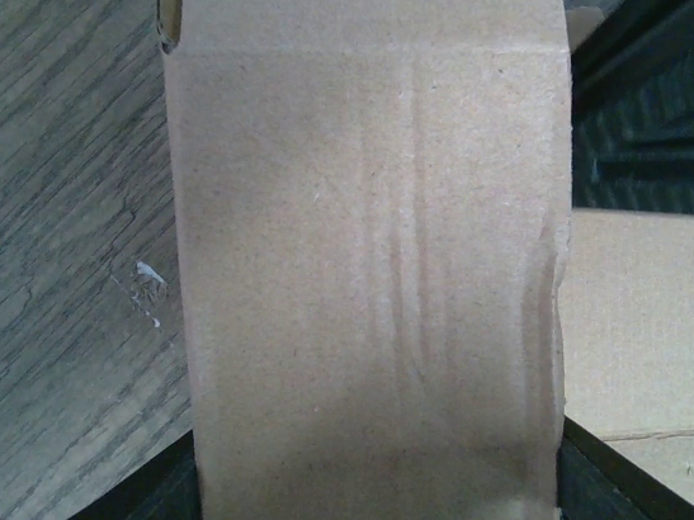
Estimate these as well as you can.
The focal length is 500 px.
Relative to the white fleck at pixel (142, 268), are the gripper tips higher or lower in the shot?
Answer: lower
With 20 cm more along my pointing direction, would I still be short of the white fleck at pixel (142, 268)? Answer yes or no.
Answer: no
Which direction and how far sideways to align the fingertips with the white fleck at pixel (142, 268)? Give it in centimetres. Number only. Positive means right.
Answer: -8.4
